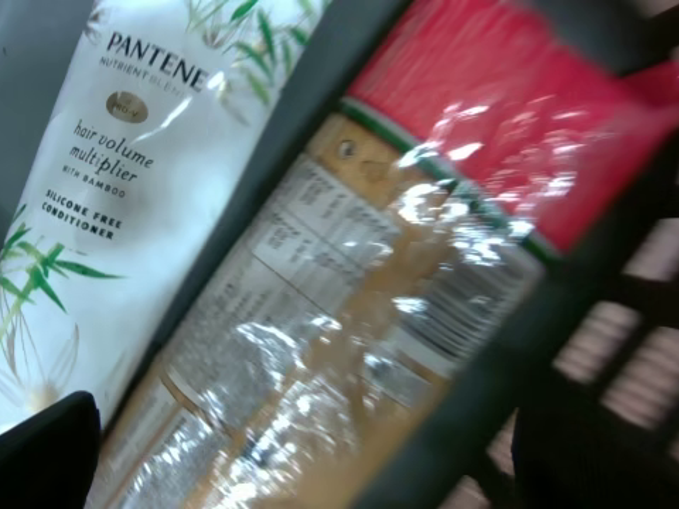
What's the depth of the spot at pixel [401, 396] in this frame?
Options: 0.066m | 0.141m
0.141m

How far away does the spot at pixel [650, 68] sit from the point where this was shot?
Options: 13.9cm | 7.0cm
13.9cm

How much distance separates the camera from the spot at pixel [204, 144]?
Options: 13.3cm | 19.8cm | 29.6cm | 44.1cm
13.3cm

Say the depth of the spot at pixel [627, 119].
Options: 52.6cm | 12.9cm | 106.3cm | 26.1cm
12.9cm

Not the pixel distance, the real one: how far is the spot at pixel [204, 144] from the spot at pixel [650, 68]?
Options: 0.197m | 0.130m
0.130m

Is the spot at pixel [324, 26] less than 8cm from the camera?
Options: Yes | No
No

